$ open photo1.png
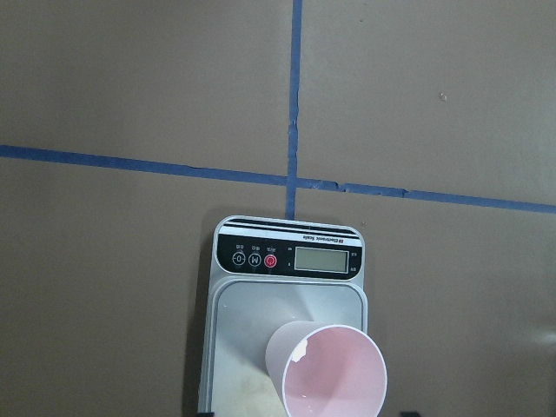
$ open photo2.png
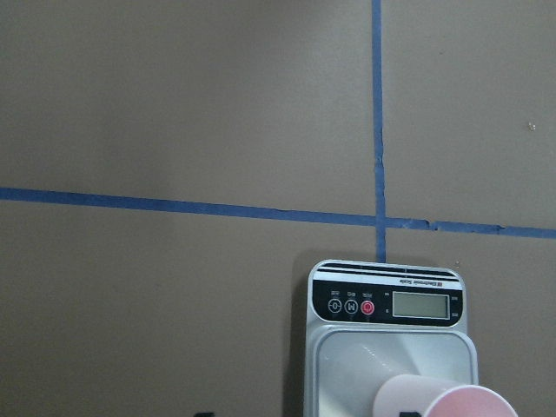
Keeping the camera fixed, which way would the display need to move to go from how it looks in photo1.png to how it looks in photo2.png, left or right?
right
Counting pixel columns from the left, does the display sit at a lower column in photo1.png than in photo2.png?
yes
